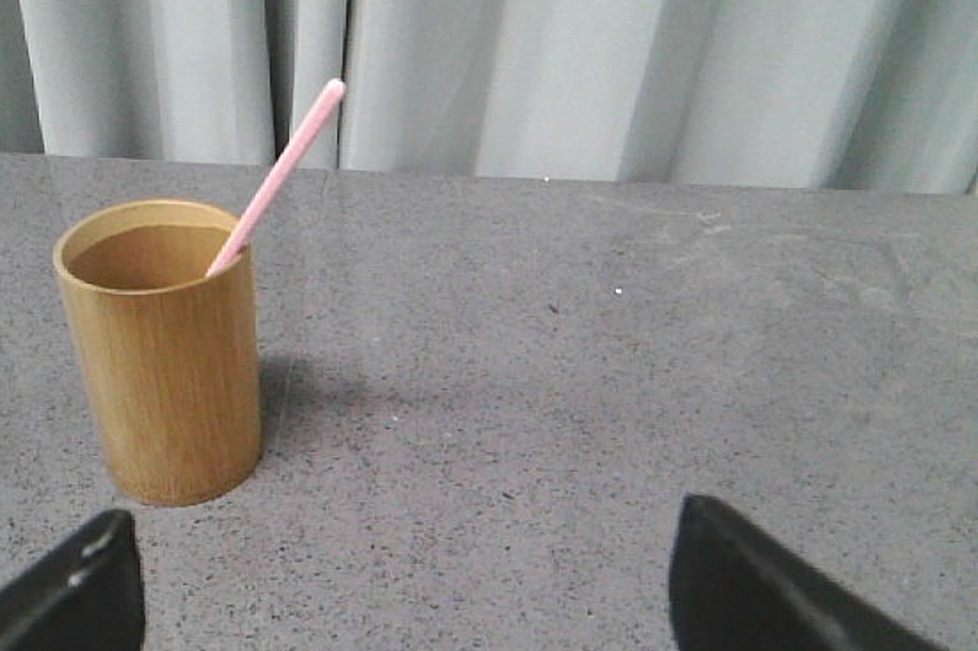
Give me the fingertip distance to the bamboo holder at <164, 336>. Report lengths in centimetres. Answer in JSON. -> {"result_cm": 26.8}
